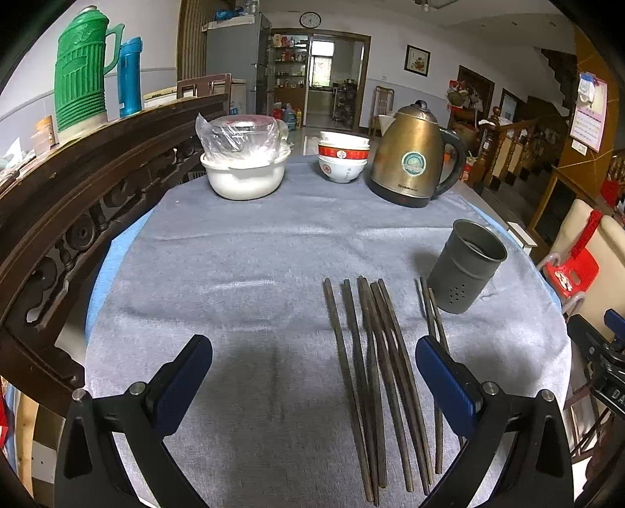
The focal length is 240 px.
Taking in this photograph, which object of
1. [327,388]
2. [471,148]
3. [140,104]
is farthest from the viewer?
[471,148]

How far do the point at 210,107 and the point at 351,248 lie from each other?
67.3cm

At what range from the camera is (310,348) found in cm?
23.3

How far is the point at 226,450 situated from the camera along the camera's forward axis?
15.0cm

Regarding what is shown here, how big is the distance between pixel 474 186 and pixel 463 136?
6.450 feet

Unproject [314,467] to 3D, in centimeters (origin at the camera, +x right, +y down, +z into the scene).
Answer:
(0.2, 16.6, 14.8)

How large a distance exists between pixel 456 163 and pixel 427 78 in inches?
184.61

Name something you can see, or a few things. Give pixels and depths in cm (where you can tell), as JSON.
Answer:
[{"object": "green thermos", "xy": [79, 70]}, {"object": "white basin", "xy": [245, 174], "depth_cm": 39.0}, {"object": "carved dark wooden rail", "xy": [78, 203]}, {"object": "grey metal holder", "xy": [466, 266], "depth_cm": 23.2}, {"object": "brass-coloured electric kettle", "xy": [416, 160], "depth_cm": 41.7}, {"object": "round counter", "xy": [254, 250], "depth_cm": 33.8}]

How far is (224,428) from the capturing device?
0.17m

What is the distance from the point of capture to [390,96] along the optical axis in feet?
11.20

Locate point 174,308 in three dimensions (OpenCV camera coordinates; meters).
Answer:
(-0.163, 0.049, 0.250)

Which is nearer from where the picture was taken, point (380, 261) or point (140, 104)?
point (380, 261)

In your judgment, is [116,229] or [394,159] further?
[394,159]

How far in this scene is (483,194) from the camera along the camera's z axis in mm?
2369

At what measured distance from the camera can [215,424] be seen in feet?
0.55

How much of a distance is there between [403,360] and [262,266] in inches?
8.26

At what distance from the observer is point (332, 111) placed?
4173 millimetres

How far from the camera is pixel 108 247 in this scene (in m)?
0.31
